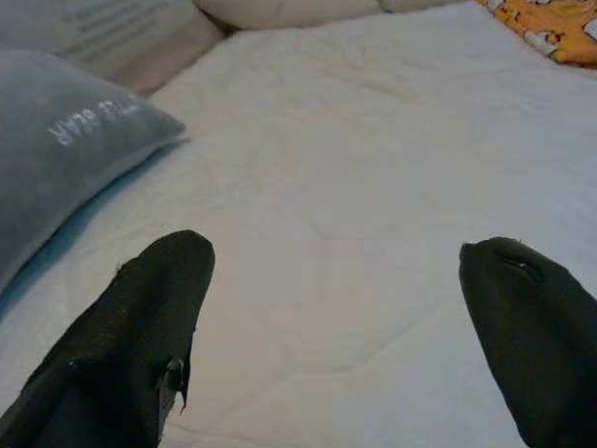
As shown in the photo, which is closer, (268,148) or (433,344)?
(433,344)

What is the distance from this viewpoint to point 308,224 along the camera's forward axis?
16.01 inches

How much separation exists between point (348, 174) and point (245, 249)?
0.529 ft

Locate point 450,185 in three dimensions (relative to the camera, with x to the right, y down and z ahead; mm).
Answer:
(161, -40, 423)

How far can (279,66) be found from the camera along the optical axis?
850 mm

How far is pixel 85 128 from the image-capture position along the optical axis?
0.457 meters

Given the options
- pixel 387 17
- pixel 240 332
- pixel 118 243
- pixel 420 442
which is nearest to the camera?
pixel 420 442

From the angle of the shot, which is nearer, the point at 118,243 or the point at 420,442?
the point at 420,442

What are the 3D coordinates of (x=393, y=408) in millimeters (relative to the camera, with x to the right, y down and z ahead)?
(62, 119, 257)

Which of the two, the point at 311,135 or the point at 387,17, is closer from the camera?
the point at 311,135

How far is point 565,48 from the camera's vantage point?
2.097 feet

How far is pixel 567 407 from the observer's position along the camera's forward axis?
64mm

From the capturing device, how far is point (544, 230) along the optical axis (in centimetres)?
35.1

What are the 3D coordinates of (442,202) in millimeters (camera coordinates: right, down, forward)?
(146, -22, 404)

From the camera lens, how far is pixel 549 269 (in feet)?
0.249

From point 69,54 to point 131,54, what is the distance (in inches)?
5.94

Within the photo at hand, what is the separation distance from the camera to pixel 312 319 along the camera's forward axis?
0.312 metres

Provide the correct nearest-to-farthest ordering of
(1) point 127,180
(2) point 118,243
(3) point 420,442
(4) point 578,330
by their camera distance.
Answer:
(4) point 578,330 < (3) point 420,442 < (2) point 118,243 < (1) point 127,180

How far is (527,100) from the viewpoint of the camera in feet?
1.817

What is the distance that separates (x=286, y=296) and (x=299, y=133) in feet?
1.016

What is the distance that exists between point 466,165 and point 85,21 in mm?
700

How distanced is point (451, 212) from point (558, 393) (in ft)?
1.124

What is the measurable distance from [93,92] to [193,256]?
48.7cm
